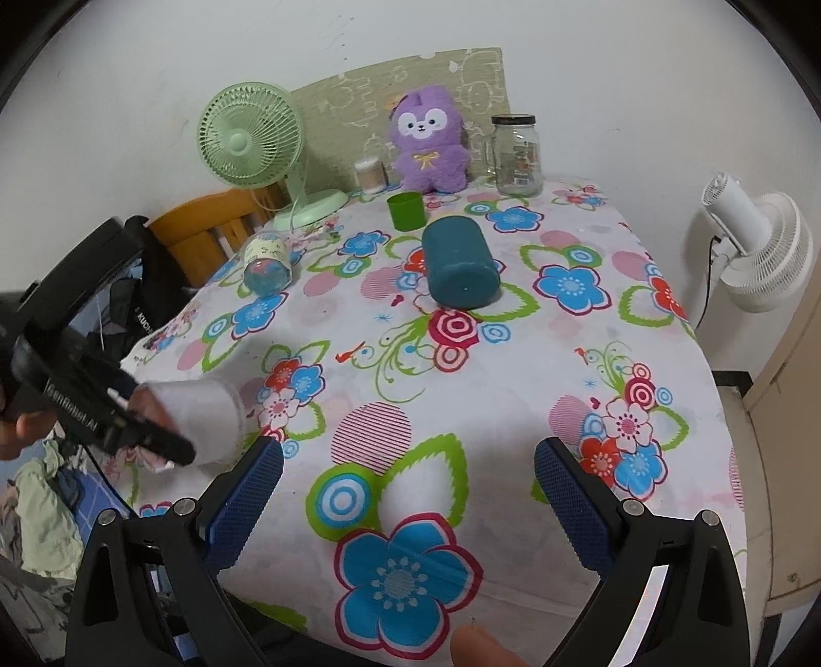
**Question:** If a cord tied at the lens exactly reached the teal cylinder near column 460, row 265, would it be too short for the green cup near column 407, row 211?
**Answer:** Yes

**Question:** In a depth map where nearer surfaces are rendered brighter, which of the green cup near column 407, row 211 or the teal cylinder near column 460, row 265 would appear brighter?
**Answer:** The teal cylinder

